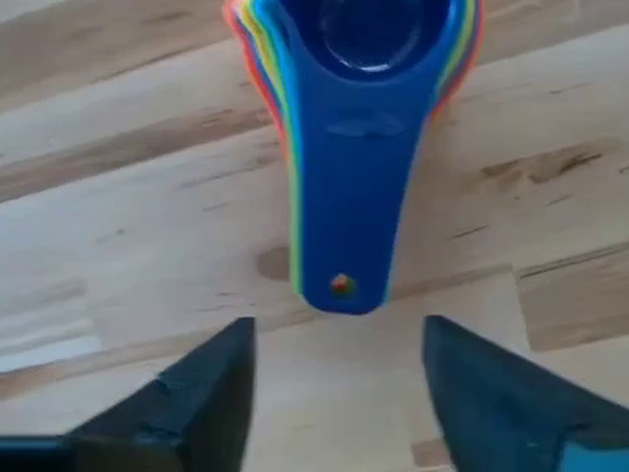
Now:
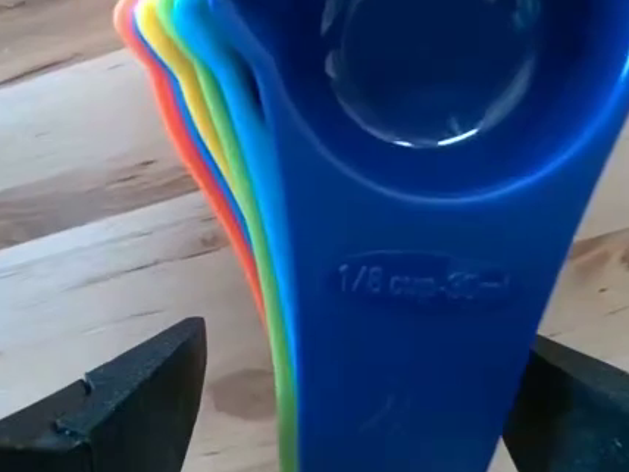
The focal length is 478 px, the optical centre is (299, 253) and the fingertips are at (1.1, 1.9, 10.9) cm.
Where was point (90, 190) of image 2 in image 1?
[191, 127]
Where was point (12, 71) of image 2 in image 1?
[152, 56]
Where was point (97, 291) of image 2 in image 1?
[189, 192]
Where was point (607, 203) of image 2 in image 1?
[516, 137]
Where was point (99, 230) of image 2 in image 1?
[193, 152]
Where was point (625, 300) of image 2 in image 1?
[532, 205]
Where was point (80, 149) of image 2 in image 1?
[186, 102]
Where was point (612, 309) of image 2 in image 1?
[523, 211]
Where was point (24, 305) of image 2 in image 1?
[142, 200]
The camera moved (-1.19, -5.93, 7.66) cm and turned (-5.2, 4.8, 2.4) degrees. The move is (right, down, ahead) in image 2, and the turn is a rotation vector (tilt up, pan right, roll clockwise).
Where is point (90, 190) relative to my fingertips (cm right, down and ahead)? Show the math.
Match in image 1: (191, 127)
Lens distortion: small
Corrected for the turn = (191, 127) rotated by (5.2, -4.8, -2.4) degrees = (138, 81)
Shift in y = 81 - 190 = -109 px
Pixels from centre = 81 - 253 = -172 px
Depth = (focal length · move down - pixels from centre · move ahead) / shift = (478 · (-5.93) - (-172) · 7.66) / (-109) = (-2834.54 - (-1317.52)) / (-109) = -1517.02 / (-109) = 13.9 cm
Right of the camera = (x - centre x) · depth / focal length = (90 - 299) · 13.9 / 478 = -6.1 cm
Down from the camera = (y - centre y) · depth / focal length = (190 - 253) · 13.9 / 478 = -1.8 cm
From the fingertips = (right, down, depth) - fingertips = (-6.1, -1.8, 13.9) - (1.1, 1.9, 10.9) = (-7.2, -3.7, 3.0) cm
Would the fingertips close on that exact spot? no
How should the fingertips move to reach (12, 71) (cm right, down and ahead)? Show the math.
Match in image 1: (152, 56)
Lens distortion: small
Corrected for the turn = (152, 56) rotated by (5.2, -4.8, -2.4) degrees = (90, 4)
Shift in x = 90 - 12 = 78 px
Pixels from centre = 90 - 299 = -209 px
Depth = (focal length · move right - pixels from centre · move ahead) / shift = (478 · (-1.19) - (-209) · 7.66) / 78 = (-568.82 - (-1600.94)) / 78 = 1032.12 / 78 = 13.2 cm
Right of the camera = (x - centre x) · depth / focal length = (12 - 299) · 13.2 / 478 = -7.9 cm
Down from the camera = (y - centre y) · depth / focal length = (71 - 253) · 13.2 / 478 = -5.0 cm
From the fingertips = (right, down, depth) - fingertips = (-7.9, -5.0, 13.2) - (1.1, 1.9, 10.9) = (-9.0, -6.9, 2.3) cm
Would the fingertips close on that exact spot? no
